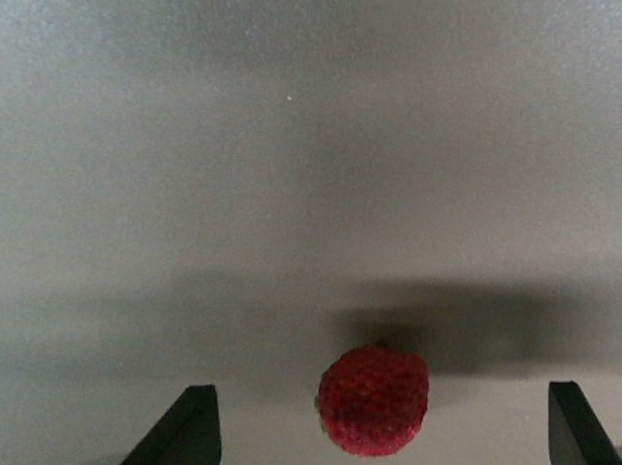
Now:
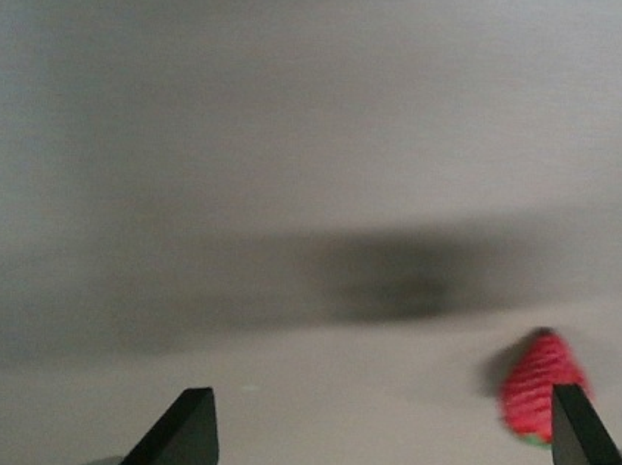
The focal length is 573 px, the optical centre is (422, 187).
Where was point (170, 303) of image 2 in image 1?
[250, 415]
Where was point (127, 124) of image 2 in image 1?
[218, 257]
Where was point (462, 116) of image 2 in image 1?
[528, 257]
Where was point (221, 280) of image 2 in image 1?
[297, 397]
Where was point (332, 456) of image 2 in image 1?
out of view
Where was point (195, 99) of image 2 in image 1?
[276, 237]
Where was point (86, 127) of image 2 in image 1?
[184, 258]
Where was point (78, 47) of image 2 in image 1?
[180, 192]
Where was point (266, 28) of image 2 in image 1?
[339, 177]
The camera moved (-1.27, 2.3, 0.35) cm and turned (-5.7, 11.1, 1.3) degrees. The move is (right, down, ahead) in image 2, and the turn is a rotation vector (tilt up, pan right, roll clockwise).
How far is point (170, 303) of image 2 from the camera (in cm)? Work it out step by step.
In image 1: (250, 415)
Lens distortion: small
With the camera's turn undone = (250, 415) rotated by (5.7, -11.1, -1.3) degrees = (134, 372)
Shift in y = 372 − 303 = 69 px
Pixels from centre = 372 − 187 = 185 px
Depth = (focal length × move down − pixels from centre × move ahead) ÷ shift = (573 × 2.3 − 185 × 0.35) ÷ 69 = (1317.9 − 64.75) ÷ 69 = 1253.15 ÷ 69 = 18.2 cm
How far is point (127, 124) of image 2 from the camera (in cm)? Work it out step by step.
In image 1: (218, 257)
Lens distortion: small
With the camera's turn undone = (218, 257) rotated by (5.7, -11.1, -1.3) degrees = (85, 210)
Shift in y = 210 − 124 = 86 px
Pixels from centre = 210 − 187 = 23 px
Depth = (focal length × move down − pixels from centre × move ahead) ÷ shift = (573 × 2.3 − 23 × 0.35) ÷ 86 = (1317.9 − 8.05) ÷ 86 = 1309.85 ÷ 86 = 15.2 cm
